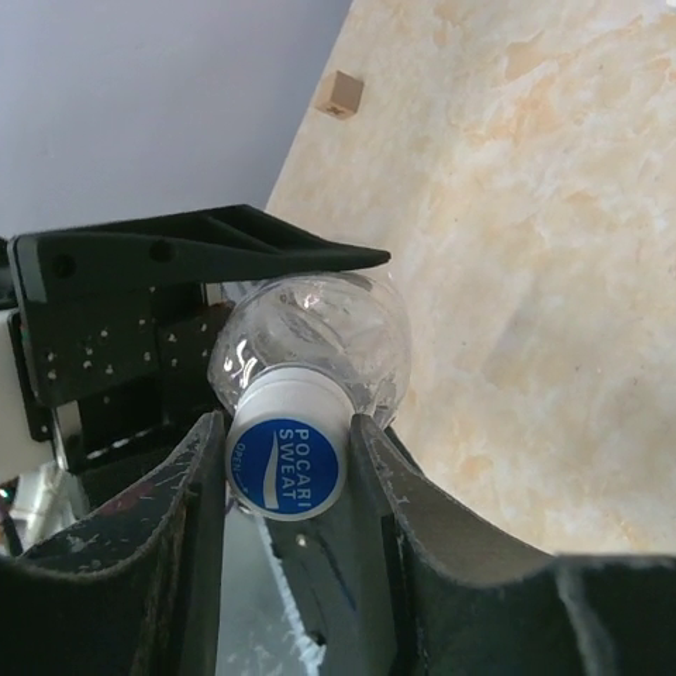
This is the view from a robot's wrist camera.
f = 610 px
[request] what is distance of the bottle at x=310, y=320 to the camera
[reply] 179 millimetres
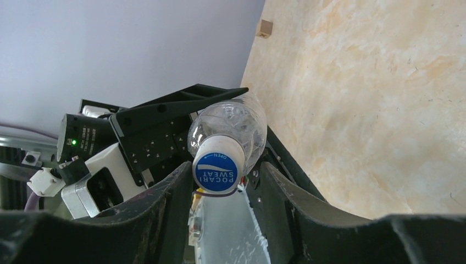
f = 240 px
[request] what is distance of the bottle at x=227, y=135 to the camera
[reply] 155 millimetres
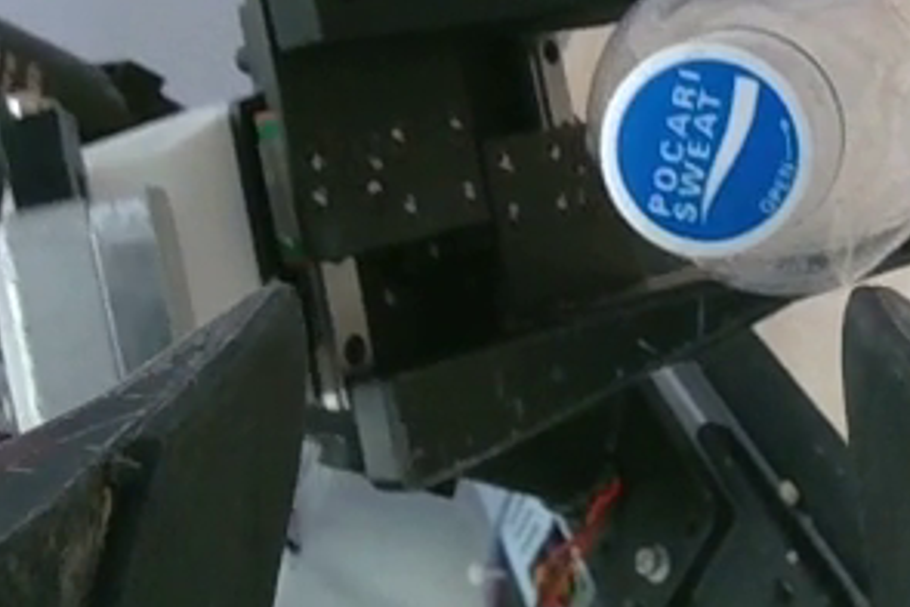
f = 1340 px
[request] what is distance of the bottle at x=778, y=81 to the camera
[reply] 174 millimetres
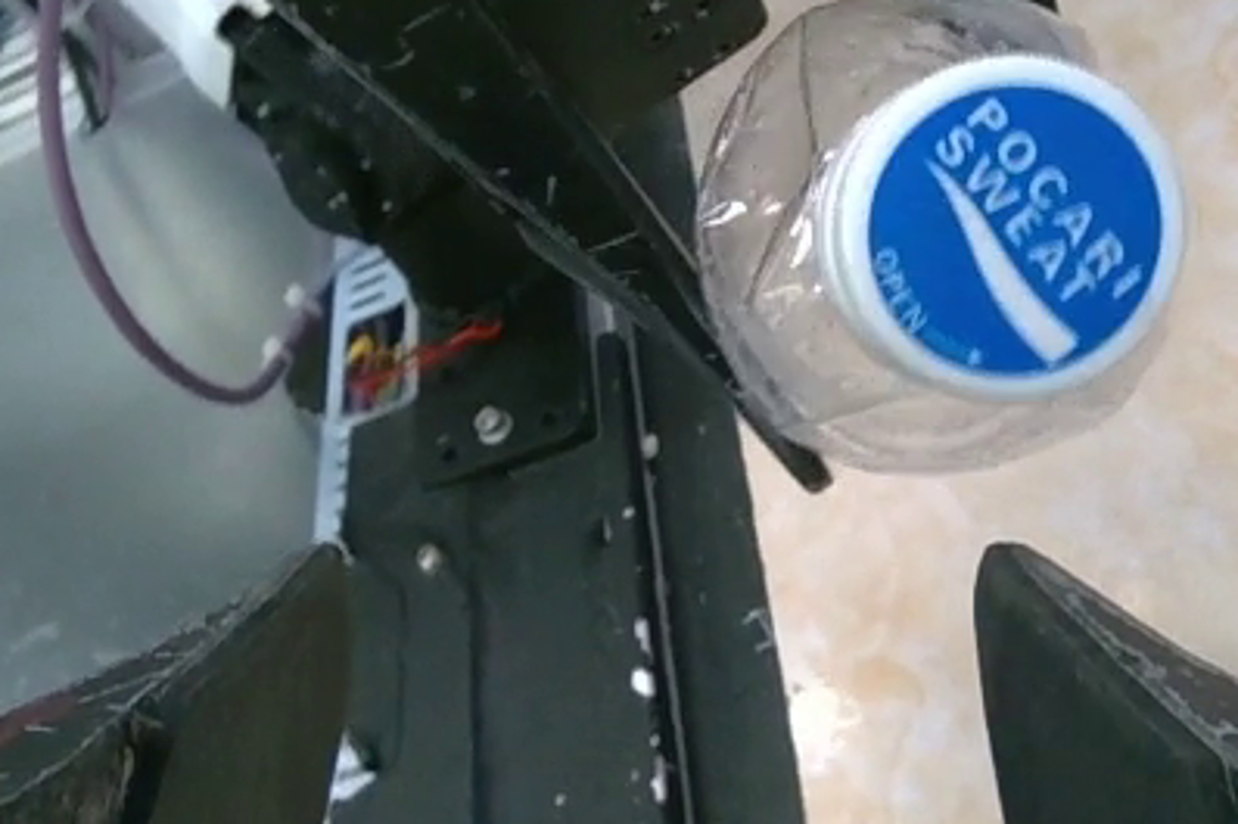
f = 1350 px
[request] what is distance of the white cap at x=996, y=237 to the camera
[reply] 111 millimetres
